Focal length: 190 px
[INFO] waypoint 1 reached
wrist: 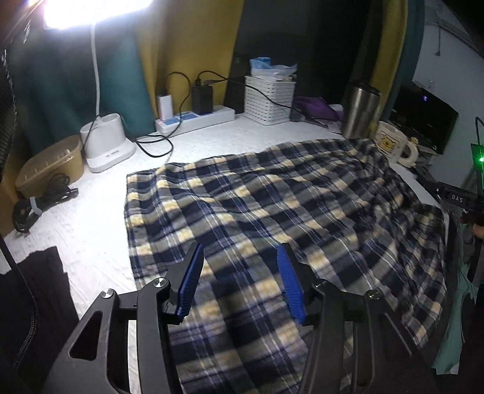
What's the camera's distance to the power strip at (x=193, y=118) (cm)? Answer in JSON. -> {"answer_cm": 37.6}
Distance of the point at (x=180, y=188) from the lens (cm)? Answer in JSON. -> {"answer_cm": 23.8}
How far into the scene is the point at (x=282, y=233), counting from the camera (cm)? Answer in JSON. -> {"answer_cm": 19.9}
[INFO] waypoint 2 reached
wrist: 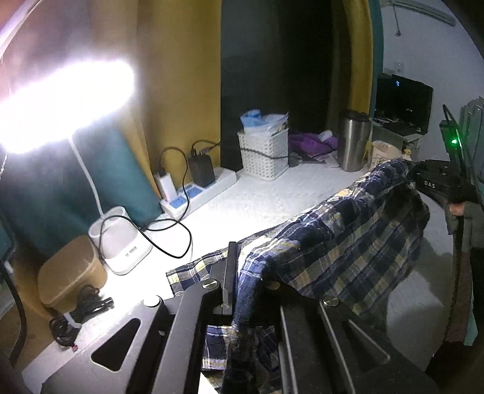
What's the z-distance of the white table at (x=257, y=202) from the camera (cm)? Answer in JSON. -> {"answer_cm": 39.9}
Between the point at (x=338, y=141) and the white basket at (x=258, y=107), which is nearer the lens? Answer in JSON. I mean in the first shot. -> {"answer": "point at (x=338, y=141)"}
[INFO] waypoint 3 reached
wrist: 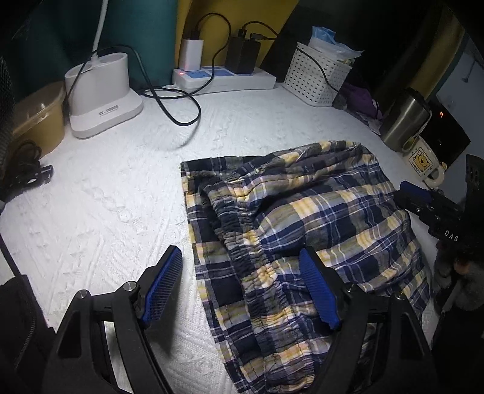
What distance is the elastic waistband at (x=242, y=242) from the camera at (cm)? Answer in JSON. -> {"answer_cm": 11.0}
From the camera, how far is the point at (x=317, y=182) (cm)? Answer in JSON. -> {"answer_cm": 14.3}
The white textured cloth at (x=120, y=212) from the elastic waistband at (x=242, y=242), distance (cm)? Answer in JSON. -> {"answer_cm": 9.7}
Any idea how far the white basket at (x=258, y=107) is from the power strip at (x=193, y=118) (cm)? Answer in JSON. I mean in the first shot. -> {"answer_cm": 16.0}
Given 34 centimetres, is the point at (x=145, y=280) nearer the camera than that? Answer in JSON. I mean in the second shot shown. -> {"answer": true}
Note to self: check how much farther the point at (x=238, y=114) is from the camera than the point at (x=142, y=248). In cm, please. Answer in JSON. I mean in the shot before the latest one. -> {"answer_cm": 14.2}
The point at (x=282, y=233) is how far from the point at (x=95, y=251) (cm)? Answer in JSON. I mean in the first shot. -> {"answer_cm": 21.7}
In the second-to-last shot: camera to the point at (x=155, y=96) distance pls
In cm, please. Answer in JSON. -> {"answer_cm": 28.2}
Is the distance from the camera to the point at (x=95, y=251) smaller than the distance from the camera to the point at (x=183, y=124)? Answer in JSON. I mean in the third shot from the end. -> {"answer": true}
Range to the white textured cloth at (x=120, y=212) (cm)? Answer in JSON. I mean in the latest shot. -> {"answer_cm": 12.5}
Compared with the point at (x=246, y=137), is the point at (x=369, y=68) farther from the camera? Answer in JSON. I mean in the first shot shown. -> {"answer": true}
